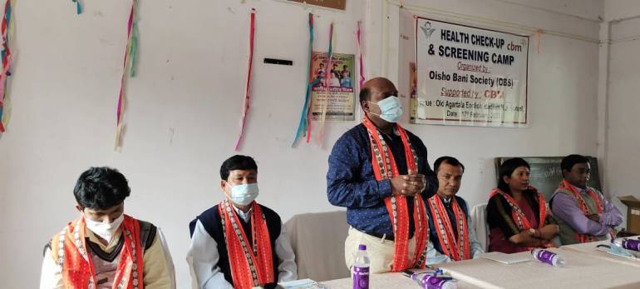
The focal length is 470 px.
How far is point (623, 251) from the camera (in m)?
2.369
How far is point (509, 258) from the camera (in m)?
2.225
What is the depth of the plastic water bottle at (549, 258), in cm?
212.1
